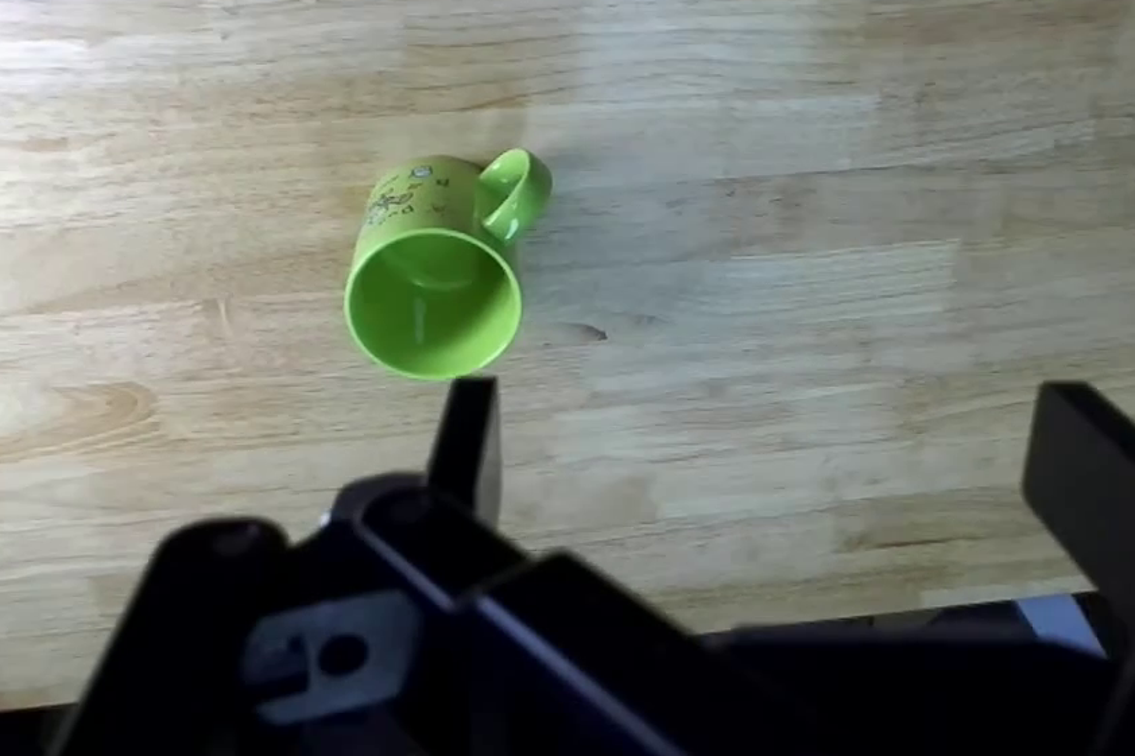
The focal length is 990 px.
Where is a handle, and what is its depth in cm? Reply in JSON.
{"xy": [516, 179], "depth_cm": 51.4}
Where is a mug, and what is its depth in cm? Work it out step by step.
Location: (433, 280)
Opposite edges: (415, 376), (466, 162)
Size in the image = √((466 - 415)² + (376 - 162)²) = 220 px
Actual size ≈ 11.8 cm
Distance = focal length × actual size / size in the image = 990 × 11.8 / 220 = 53.1 cm
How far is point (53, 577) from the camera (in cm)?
66.2
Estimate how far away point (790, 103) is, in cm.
54.7
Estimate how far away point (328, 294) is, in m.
0.577
